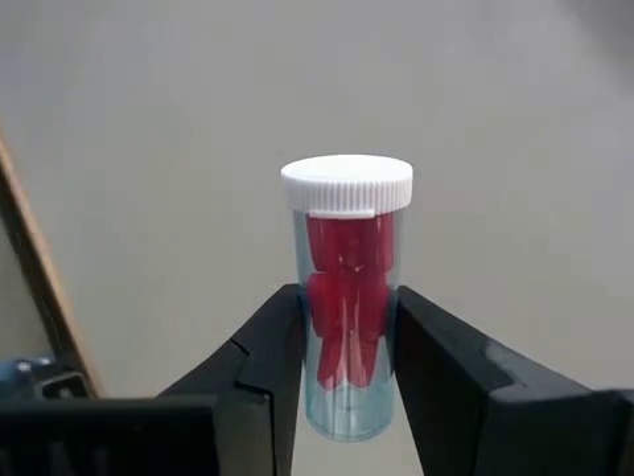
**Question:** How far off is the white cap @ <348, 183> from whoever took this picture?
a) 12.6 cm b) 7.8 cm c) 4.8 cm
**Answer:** b

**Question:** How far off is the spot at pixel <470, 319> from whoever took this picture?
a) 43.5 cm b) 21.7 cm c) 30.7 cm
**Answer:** c

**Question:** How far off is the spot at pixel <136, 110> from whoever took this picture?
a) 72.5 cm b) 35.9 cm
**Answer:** b

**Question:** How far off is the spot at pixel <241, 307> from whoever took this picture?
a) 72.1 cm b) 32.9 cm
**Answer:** b

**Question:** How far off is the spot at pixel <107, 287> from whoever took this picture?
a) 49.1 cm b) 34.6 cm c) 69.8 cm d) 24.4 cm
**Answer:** b

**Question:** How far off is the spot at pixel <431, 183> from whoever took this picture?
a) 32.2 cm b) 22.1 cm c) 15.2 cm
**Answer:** a

